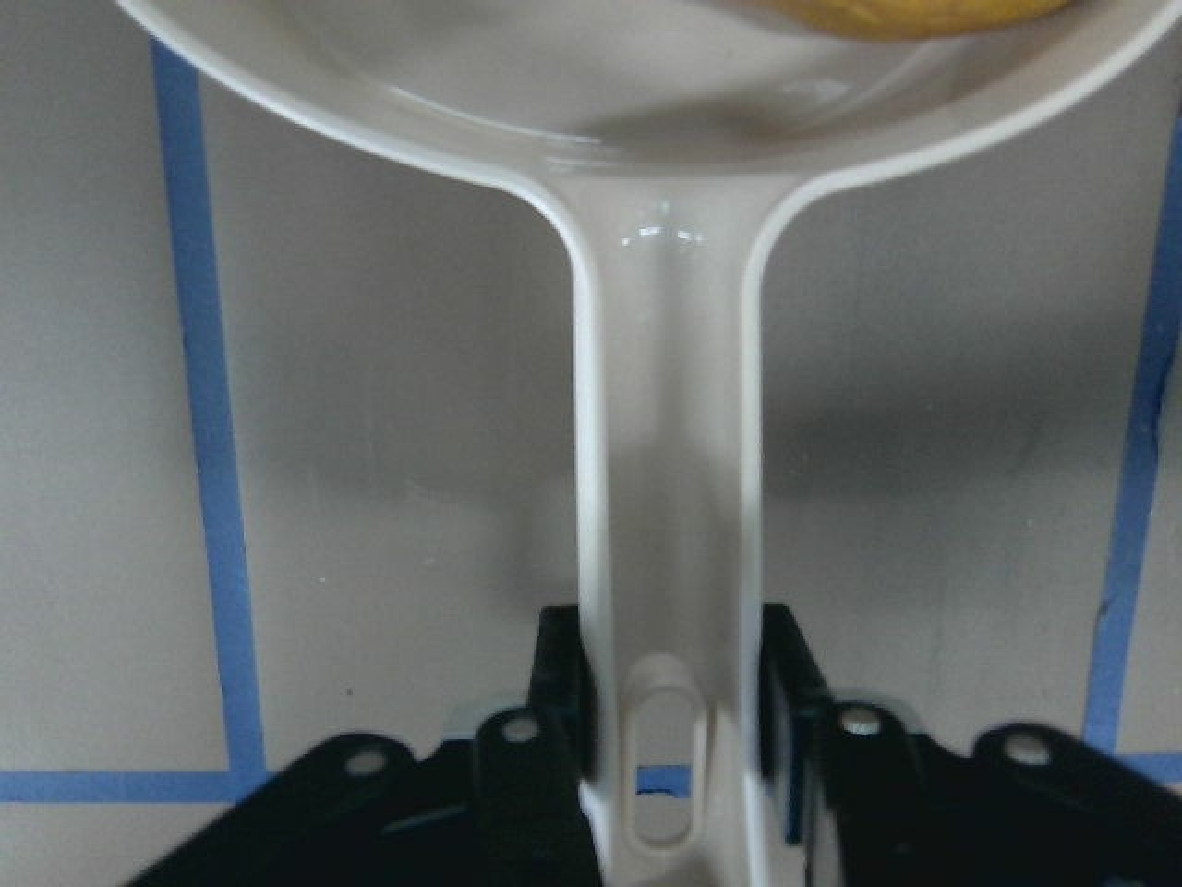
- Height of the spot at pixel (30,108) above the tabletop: 0 mm
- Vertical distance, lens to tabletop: 221 mm
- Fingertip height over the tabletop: 70 mm
